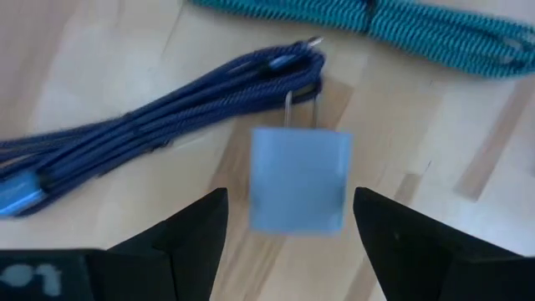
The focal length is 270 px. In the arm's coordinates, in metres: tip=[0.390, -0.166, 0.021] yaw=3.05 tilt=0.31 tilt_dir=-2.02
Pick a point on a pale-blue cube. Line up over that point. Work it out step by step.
Pale-blue cube: at (298, 181)
Where the gripper would land: (293, 198)
Error right in the image ≈ 0.002 m
Error up in the image ≈ 0.008 m
Image right, in the arm's axes = (cos(yaw), sin(yaw)) = (cos(3.05), sin(3.05)) = (-0.996, 0.091)
Image up, in the arm's axes = (-sin(yaw), cos(yaw)) = (-0.091, -0.996)
Move = error right · image right + error up · image up = 0.002 · (-0.996, 0.091) + 0.008 · (-0.091, -0.996) = (-0.003, -0.008) m
Target = tip + move = (0.390, -0.166) + (-0.003, -0.008) = (0.387, -0.174) m
Distance to move = √((-0.003)² + (-0.008)²) = 0.009 m
Already lined up (within 0.02 m)? 0.009 < 0.02, so yes
